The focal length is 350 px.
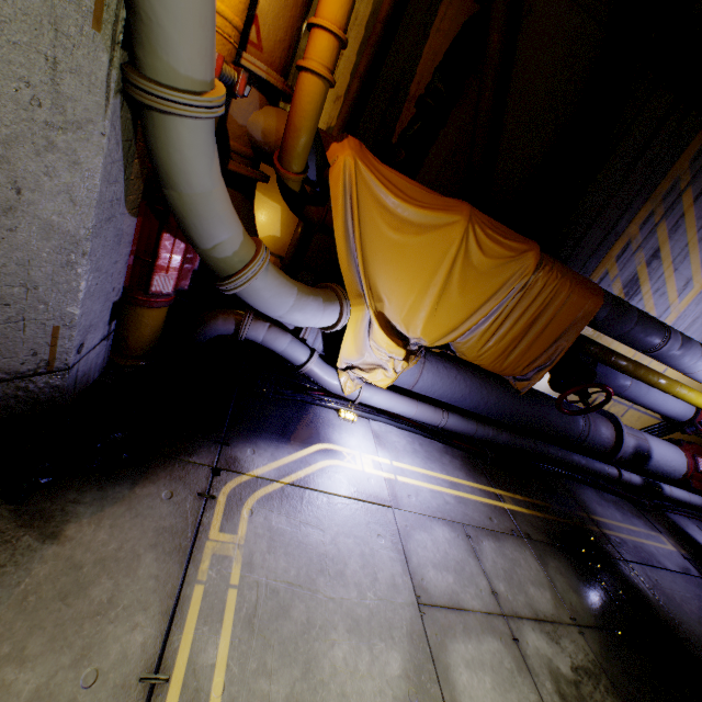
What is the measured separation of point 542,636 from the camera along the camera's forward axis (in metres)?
2.55

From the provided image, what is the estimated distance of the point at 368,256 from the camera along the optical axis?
3.54m

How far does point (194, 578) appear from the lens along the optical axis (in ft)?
6.19

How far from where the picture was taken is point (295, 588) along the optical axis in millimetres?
2076

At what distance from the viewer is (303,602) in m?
2.03

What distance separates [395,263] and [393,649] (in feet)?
10.2

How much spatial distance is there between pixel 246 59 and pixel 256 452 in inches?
122

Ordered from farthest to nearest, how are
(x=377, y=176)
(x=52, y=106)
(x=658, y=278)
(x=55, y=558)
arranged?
(x=658, y=278) > (x=377, y=176) > (x=55, y=558) > (x=52, y=106)

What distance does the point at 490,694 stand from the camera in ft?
6.73

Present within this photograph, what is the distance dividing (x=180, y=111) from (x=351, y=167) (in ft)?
5.69

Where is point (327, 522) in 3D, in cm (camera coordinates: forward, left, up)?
(257, 17, -126)

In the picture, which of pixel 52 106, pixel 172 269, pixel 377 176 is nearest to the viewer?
pixel 52 106

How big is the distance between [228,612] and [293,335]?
105 inches

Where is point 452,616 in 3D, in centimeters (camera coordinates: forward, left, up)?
(237, -68, -180)

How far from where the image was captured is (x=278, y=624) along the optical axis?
1.88m

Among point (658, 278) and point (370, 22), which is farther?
point (658, 278)

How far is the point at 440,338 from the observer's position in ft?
14.0

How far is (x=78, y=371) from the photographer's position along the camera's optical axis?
2393 mm

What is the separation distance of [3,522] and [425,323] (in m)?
3.66

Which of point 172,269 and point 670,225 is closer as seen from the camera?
point 172,269

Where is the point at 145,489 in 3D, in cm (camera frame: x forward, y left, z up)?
(218, 128, -86)

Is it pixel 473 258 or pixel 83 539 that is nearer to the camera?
pixel 83 539

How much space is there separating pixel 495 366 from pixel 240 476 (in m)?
3.59
